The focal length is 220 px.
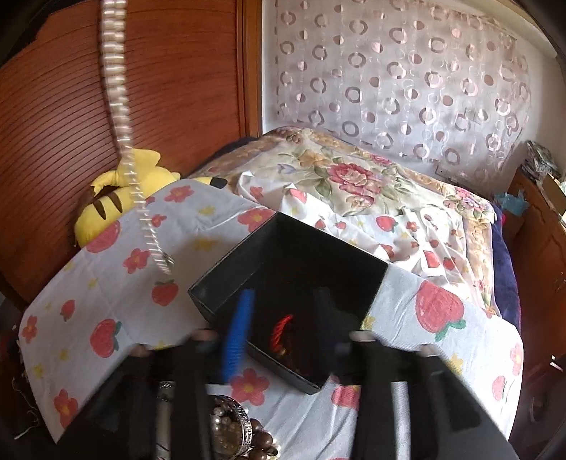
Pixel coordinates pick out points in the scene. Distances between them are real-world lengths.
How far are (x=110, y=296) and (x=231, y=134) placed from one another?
3.681ft

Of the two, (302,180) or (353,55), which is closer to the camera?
(302,180)

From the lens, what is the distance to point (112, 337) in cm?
17.3

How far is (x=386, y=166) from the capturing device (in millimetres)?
1065

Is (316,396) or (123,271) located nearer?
(316,396)

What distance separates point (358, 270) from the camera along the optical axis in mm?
202

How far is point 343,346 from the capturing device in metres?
0.071

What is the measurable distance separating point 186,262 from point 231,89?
1076 millimetres

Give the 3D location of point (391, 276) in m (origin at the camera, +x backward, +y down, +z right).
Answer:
(-0.243, 0.055, 0.132)

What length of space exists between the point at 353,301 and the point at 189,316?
170 mm

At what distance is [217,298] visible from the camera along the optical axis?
0.203 meters

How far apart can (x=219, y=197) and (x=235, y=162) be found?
2.091 feet

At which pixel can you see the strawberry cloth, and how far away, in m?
[111,284], 0.225 m

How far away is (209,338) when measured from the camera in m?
0.071

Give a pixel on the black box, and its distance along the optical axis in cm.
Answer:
(226, 280), 20.4 cm

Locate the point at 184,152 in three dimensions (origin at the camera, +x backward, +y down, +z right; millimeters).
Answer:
(-913, -364, -455)

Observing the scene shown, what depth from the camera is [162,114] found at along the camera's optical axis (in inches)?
28.30

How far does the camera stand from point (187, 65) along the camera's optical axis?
2.272 feet

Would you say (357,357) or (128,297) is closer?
(357,357)
